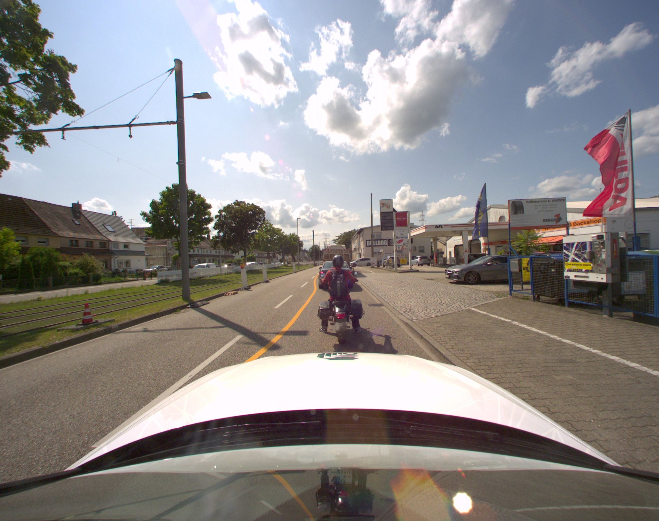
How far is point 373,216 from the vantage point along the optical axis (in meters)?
36.9

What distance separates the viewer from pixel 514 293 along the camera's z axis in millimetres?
8700

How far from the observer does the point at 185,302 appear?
31.5 ft

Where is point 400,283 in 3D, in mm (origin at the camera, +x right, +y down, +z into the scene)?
(3695, 1357, 13675)

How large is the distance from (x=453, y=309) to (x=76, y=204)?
168 ft

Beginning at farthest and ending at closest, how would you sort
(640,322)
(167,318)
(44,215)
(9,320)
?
(44,215)
(9,320)
(167,318)
(640,322)

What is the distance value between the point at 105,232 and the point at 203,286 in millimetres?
33126

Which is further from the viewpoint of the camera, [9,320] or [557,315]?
[9,320]

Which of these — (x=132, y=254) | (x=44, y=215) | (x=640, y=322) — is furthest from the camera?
(x=132, y=254)

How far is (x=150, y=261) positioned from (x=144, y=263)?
6.10 meters

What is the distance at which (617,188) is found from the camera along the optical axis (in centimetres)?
840

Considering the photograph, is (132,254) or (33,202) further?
(132,254)

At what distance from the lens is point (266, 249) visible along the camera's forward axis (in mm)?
55650

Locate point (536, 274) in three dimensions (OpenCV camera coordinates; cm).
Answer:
(593, 44, 723)

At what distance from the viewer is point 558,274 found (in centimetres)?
644

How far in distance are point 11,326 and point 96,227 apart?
40312 mm

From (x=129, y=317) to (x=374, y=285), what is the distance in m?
10.5

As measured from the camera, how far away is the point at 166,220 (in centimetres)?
2290

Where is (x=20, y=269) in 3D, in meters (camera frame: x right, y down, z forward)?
(-28.03, 0.89, 22.02)

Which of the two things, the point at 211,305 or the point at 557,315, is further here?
the point at 211,305

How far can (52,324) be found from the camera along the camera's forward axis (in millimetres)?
6892

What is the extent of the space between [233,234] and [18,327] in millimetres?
32031

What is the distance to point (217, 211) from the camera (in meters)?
40.7
